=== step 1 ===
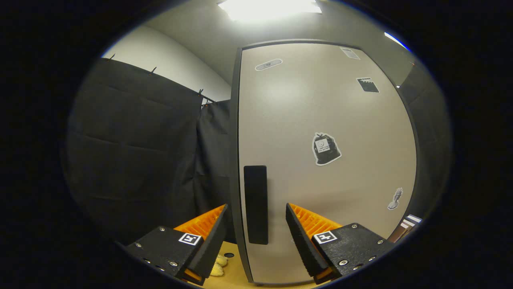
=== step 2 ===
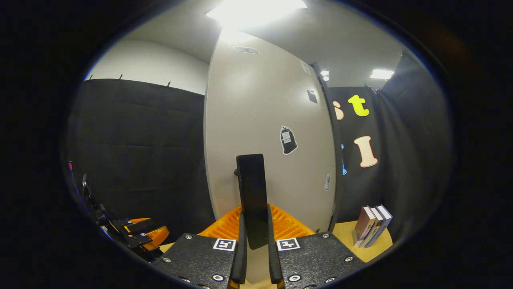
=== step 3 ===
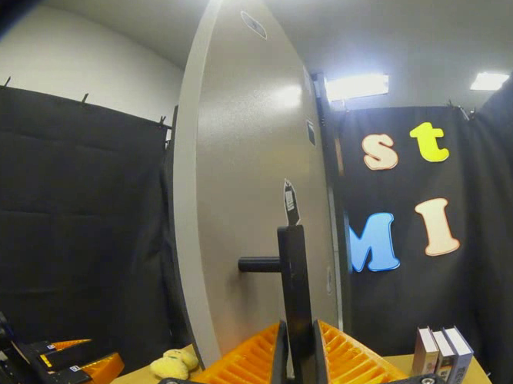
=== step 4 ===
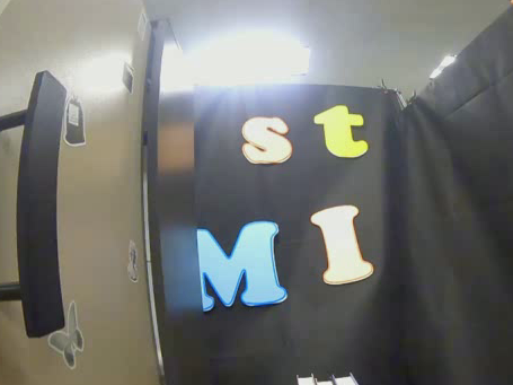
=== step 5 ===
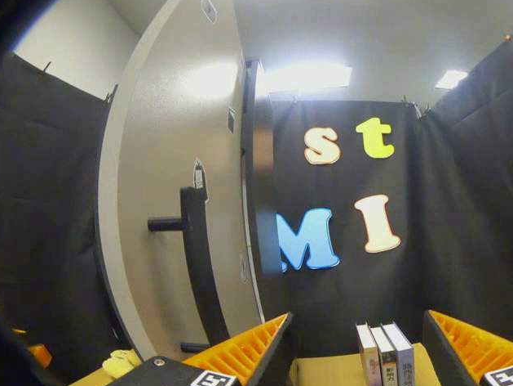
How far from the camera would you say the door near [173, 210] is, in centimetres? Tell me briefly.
I'd say 23.3 cm.
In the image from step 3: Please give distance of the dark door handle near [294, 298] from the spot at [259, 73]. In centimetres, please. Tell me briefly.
roughly 21.8 cm
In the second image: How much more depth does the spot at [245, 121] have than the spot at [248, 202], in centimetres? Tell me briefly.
About 2.9 cm further away.
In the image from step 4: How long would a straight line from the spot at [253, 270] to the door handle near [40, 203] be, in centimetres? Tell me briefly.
I'd say 93.0 cm.
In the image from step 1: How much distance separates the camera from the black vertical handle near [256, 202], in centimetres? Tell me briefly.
It's about 15.8 cm away.
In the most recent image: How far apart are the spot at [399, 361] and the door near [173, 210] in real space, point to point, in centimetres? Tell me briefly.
52.1 cm
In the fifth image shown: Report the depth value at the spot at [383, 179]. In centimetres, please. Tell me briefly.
Roughly 106.9 cm.
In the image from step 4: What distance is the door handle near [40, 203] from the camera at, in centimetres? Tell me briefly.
Estimated at 15.4 cm.
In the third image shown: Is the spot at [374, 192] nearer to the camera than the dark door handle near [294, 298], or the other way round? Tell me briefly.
The dark door handle near [294, 298] is nearer.
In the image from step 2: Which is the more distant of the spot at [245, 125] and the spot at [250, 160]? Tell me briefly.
The spot at [245, 125] lies farther out.
